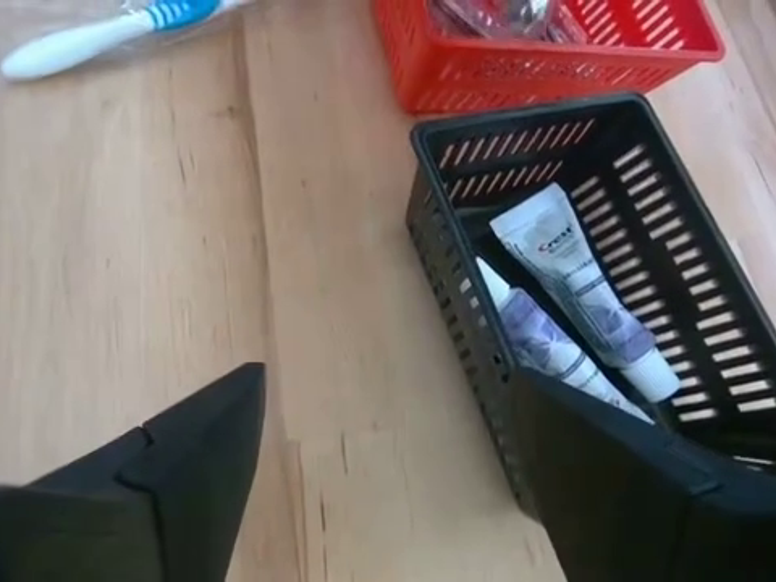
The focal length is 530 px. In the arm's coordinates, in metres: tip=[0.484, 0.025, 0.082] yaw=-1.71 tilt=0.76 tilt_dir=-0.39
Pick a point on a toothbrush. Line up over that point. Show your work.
Toothbrush: at (49, 55)
Spot straight below the gripper: (320, 432)
Gap right in the image ≈ -0.115 m
Gap up in the image ≈ 0.138 m
Image right, in the arm's axes = (cos(yaw), sin(yaw)) = (cos(-1.71), sin(-1.71)) = (-0.139, -0.990)
Image up, in the arm's axes = (-sin(yaw), cos(yaw)) = (0.990, -0.139)
Move = gap right × image right + gap up × image up = -0.115 × (-0.139, -0.990) + 0.138 × (0.990, -0.139) = (0.153, 0.095) m
New position = tip + move = (0.484, 0.025) + (0.153, 0.095) = (0.637, 0.120) m
Length of the move = √(0.153² + 0.095²) = 0.180 m
Lined up before moving (within 0.02 m)? 0.180 ≥ 0.02, so no
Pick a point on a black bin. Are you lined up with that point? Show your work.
Black bin: at (587, 144)
Spot straight below the gripper: (320, 432)
Gap right in the image ≈ 0.110 m
Gap up in the image ≈ 0.122 m
Image right, in the arm's axes = (cos(yaw), sin(yaw)) = (cos(-1.71), sin(-1.71)) = (-0.139, -0.990)
Image up, in the arm's axes = (-sin(yaw), cos(yaw)) = (0.990, -0.139)
Move = gap right × image right + gap up × image up = 0.110 × (-0.139, -0.990) + 0.122 × (0.990, -0.139) = (0.105, -0.126) m
New position = tip + move = (0.484, 0.025) + (0.105, -0.126) = (0.589, -0.101) m
Length of the move = √(0.105² + (-0.126)²) = 0.164 m
Lined up (within 0.02 m)? 0.164 ≥ 0.02, so no
